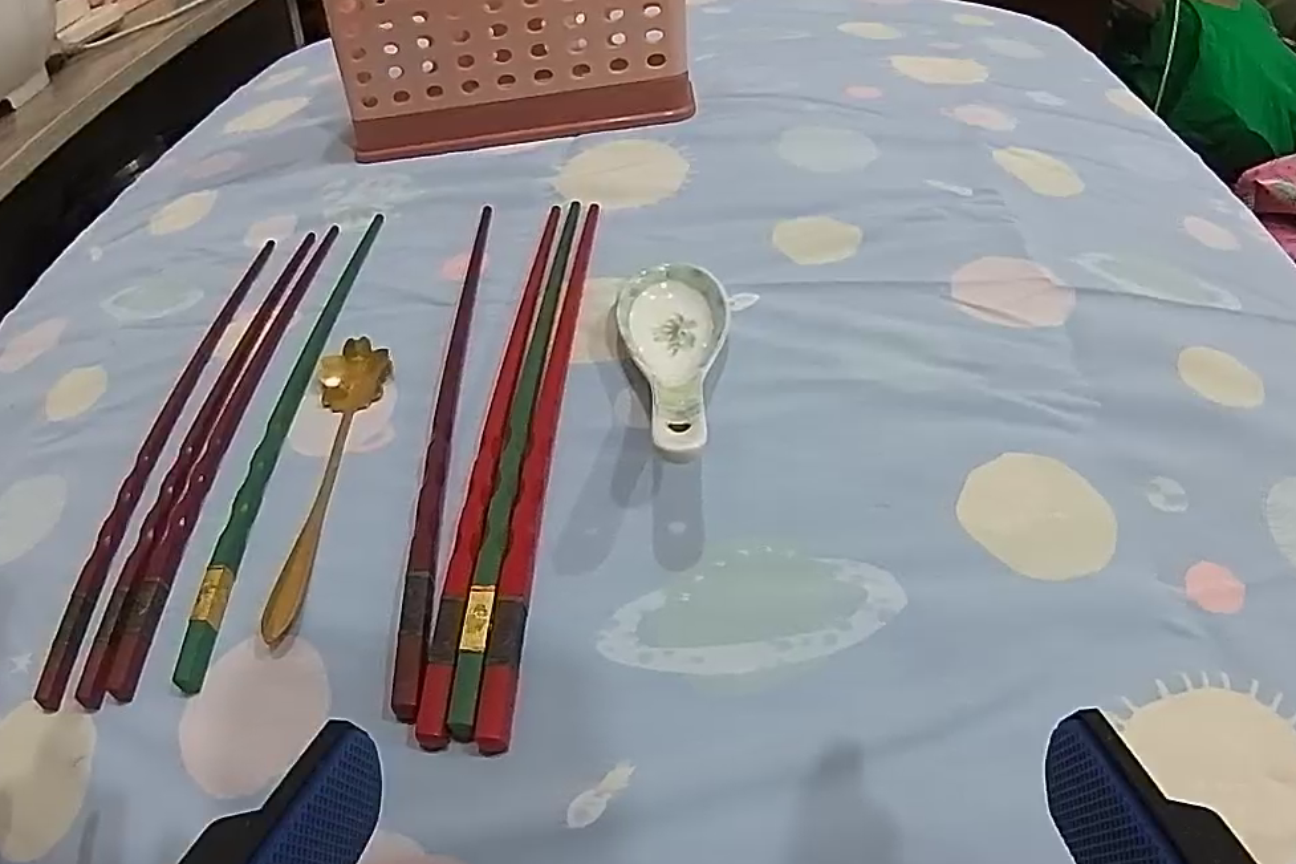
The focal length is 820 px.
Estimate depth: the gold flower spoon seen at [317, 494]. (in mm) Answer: About 231 millimetres.
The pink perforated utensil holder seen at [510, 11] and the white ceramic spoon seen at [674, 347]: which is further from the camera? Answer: The pink perforated utensil holder is the more distant one.
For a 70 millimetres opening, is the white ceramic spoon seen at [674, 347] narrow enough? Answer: Yes
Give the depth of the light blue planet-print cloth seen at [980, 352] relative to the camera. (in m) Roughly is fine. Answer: Roughly 0.26 metres.
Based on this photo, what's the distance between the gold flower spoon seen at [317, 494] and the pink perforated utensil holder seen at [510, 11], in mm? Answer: approx 255 millimetres
